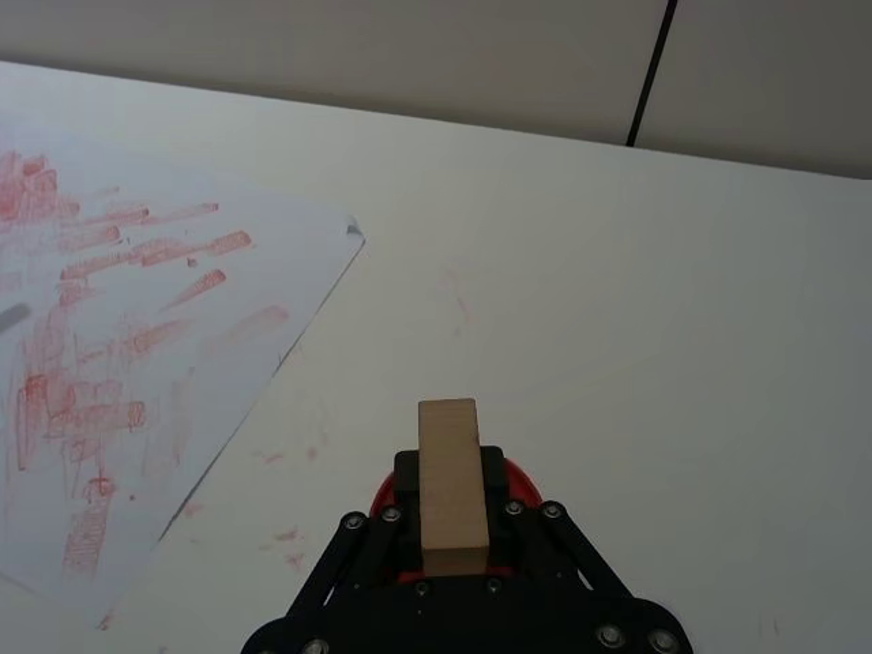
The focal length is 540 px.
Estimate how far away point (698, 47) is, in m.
0.271
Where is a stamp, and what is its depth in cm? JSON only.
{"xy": [450, 470], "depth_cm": 15.3}
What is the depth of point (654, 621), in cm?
10.1
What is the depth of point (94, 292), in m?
0.271
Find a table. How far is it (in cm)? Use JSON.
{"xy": [293, 538], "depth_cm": 19.7}
